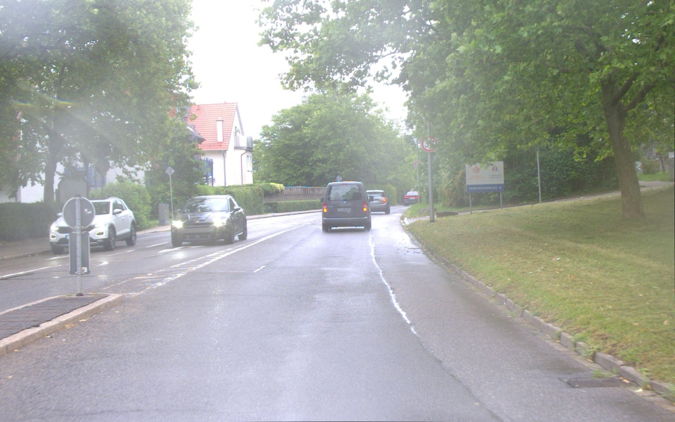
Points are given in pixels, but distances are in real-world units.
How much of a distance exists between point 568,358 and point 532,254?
11.7 m

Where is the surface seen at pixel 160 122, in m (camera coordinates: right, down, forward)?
(-6.11, -2.94, 42.10)

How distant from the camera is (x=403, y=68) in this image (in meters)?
29.0

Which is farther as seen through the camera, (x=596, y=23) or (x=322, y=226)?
(x=322, y=226)

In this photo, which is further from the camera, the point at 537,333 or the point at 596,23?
the point at 596,23

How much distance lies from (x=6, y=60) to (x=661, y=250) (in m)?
25.5

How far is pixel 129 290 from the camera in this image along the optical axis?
1821 cm

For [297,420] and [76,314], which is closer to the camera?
[297,420]

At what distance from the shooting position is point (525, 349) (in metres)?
11.5

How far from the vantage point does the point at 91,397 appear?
28.5 feet

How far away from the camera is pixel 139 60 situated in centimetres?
4219

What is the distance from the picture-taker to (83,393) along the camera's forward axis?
29.3 ft

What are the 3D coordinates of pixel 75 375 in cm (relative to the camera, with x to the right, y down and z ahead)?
(-208, 134, 964)

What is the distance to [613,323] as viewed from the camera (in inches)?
470

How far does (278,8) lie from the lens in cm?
2944

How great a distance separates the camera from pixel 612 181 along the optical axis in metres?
57.7

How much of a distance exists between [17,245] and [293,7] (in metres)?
15.6

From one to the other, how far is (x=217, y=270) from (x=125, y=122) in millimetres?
24026

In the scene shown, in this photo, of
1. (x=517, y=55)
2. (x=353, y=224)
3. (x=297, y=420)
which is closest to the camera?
(x=297, y=420)

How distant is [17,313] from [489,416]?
7.50 metres

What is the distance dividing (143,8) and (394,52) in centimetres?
1252

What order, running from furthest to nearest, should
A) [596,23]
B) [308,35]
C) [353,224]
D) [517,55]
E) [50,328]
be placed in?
[353,224] → [308,35] → [596,23] → [517,55] → [50,328]

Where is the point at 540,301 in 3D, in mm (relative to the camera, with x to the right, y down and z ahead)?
(2504, 1145, 14694)
